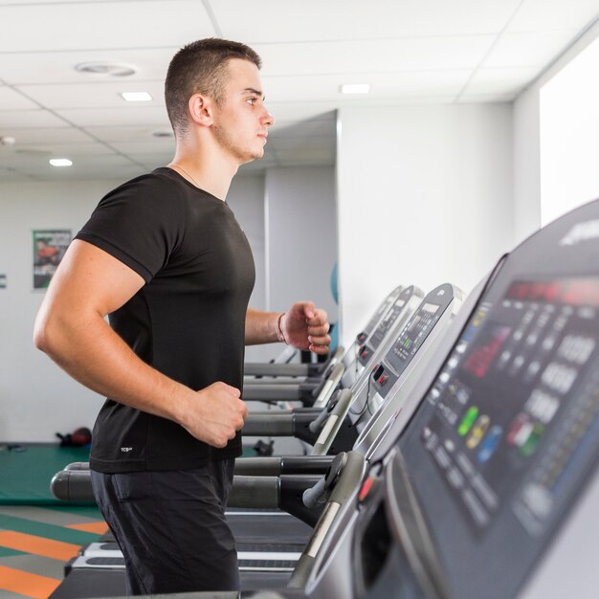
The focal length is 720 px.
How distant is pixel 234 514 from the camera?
3471mm

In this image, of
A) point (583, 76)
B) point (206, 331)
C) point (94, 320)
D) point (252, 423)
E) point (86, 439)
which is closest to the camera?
point (94, 320)

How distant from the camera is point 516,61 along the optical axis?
147 inches

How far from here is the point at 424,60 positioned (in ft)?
12.1

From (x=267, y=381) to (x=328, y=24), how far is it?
2115mm

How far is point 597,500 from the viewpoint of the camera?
328 millimetres

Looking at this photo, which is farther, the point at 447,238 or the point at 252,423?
the point at 447,238

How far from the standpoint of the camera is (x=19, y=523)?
468 centimetres

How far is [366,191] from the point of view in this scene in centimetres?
467

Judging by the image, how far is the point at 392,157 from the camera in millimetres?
4676

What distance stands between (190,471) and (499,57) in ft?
10.1

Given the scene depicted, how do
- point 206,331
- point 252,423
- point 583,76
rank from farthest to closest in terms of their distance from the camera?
point 583,76, point 252,423, point 206,331

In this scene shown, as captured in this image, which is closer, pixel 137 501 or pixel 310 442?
pixel 137 501

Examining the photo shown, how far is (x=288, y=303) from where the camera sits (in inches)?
280

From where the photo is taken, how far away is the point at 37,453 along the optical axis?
6.79 metres

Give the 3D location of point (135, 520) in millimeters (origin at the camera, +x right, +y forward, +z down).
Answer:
(-302, 1319, 406)

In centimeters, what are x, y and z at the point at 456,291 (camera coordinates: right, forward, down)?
(31, 141, -2)

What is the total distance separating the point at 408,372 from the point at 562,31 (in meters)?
2.62

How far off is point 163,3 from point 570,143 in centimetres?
231

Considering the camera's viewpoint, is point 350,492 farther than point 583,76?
No

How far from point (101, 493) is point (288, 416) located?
5.21 ft

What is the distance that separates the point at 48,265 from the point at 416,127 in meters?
4.45

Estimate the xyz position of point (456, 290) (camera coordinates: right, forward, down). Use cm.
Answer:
(31, 141, -2)
